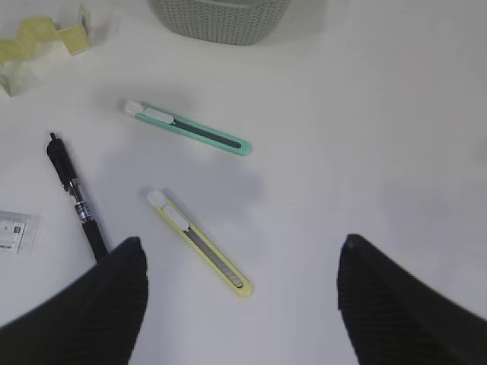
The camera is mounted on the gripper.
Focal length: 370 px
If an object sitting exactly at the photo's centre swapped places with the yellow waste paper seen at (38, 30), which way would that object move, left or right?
left
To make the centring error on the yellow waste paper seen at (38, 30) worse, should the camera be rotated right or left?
right
